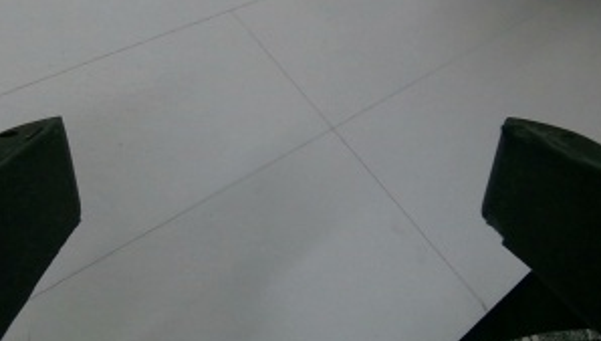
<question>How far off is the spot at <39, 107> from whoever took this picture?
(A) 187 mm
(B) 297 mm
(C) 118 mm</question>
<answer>(A) 187 mm</answer>
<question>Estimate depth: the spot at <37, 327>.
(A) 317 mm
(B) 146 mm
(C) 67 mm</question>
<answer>(B) 146 mm</answer>
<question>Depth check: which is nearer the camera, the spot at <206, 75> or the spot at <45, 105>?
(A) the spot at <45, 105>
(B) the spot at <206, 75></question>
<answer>(A) the spot at <45, 105></answer>
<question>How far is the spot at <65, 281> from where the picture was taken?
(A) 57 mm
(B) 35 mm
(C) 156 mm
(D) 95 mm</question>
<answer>(C) 156 mm</answer>
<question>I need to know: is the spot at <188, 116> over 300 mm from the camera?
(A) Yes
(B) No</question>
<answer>(B) No</answer>
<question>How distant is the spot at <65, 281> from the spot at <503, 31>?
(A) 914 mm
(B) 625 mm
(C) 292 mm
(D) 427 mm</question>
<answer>(C) 292 mm</answer>
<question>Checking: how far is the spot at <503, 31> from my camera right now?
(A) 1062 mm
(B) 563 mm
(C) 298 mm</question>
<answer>(C) 298 mm</answer>
